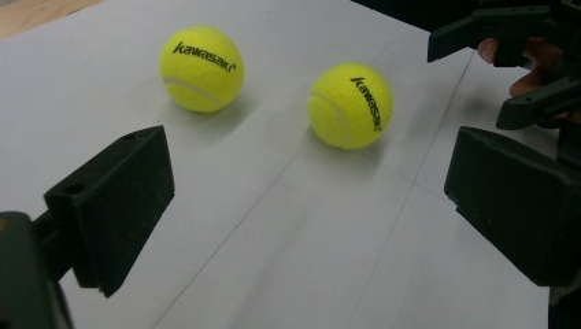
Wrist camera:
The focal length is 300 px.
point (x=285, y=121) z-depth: 0.267 m
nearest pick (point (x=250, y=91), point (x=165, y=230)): point (x=165, y=230)
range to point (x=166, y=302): 0.170 m
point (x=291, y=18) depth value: 0.375 m
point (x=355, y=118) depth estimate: 0.210 m
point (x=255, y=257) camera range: 0.192 m
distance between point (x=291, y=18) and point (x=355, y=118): 0.229 m
